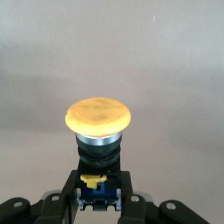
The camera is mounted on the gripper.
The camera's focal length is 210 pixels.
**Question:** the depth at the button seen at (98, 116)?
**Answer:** 4.5 inches

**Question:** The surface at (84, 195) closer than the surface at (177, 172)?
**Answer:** yes

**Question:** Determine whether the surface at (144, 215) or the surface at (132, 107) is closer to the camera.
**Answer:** the surface at (144, 215)

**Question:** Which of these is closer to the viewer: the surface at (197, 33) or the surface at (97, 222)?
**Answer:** the surface at (197, 33)

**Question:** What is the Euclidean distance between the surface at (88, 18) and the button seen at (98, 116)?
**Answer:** 8.1 inches

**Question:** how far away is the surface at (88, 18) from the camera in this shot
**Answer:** 10.8 inches

